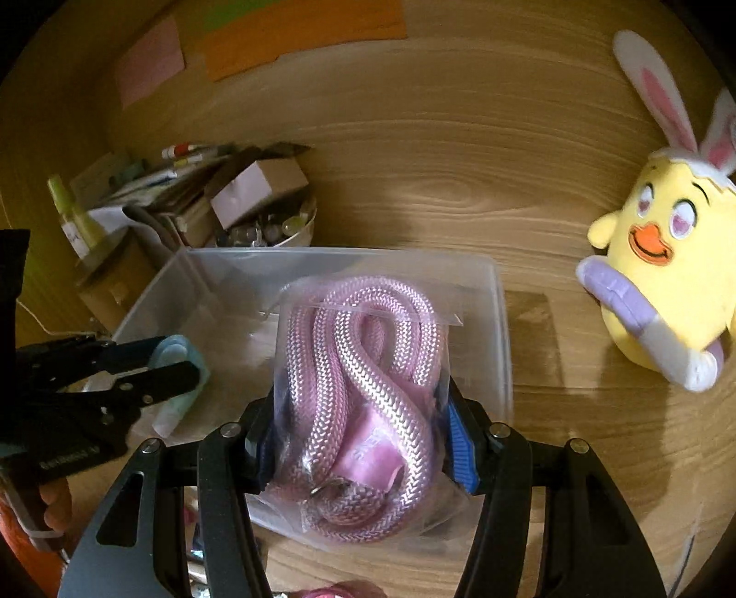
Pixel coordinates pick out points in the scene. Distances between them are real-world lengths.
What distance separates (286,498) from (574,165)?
0.313 metres

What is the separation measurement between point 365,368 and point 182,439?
18.6 cm

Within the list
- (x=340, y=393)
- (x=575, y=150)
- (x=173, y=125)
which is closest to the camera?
(x=340, y=393)

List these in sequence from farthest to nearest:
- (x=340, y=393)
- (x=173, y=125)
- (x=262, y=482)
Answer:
(x=173, y=125)
(x=340, y=393)
(x=262, y=482)

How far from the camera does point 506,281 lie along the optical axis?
24.6 centimetres

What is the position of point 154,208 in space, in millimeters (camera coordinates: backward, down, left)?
(-200, -90, 193)

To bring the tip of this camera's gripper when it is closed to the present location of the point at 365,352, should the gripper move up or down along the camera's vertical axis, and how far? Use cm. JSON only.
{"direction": "up", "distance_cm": 1.9}

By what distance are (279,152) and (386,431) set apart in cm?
26.5

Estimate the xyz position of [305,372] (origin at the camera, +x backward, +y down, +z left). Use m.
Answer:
(-0.104, 0.025, 0.022)

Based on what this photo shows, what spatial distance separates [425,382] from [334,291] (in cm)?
5.9

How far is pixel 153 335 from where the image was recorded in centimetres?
19.4

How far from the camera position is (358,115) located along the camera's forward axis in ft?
0.709

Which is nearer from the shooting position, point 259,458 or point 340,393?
point 259,458

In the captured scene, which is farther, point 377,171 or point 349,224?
point 349,224

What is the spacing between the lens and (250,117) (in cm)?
23.4

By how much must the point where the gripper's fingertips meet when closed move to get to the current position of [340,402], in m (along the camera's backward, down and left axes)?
(0.034, -0.003, 0.009)

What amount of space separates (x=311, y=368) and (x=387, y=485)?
0.052 m

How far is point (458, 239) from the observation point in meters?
0.285

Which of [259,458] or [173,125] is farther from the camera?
[173,125]

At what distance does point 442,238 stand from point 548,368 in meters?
0.172

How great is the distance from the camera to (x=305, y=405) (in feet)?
0.314

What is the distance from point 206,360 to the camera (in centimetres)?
22.9

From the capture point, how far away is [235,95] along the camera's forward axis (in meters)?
0.215

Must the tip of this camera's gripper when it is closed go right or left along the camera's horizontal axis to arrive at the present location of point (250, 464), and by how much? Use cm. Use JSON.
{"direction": "left", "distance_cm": 3.3}

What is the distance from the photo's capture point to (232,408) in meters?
0.195

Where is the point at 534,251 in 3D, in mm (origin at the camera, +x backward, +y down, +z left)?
(-264, -59, -186)

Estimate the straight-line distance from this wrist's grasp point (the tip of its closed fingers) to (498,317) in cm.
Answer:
7.4
